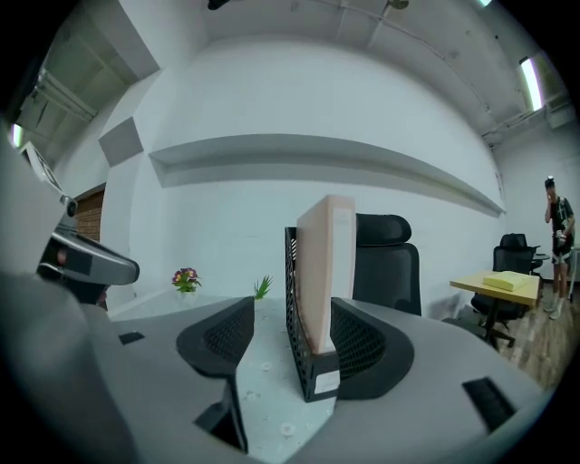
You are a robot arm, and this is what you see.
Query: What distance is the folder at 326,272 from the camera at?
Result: Roughly 5.9 inches.
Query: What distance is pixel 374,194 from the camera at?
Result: Roughly 27.9 inches.
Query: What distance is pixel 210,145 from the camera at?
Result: Roughly 21.7 inches.
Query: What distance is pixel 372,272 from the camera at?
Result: Roughly 22.2 inches.
